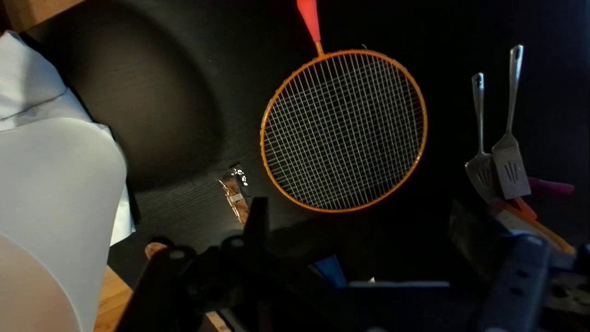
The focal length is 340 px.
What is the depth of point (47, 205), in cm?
29.2
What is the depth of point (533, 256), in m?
0.107
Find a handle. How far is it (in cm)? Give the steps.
Position in the image: (517, 50)
Edges: (513, 119), (517, 44)
Size in pixels = sqrt((517 - 513)**2 + (119 - 44)**2) = 75 px
Physical size ~ 13.3 cm
Distance from the camera = focal length * physical size / size in pixels = 340 * 13.3 / 75 = 60.3 cm
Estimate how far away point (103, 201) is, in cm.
39.4
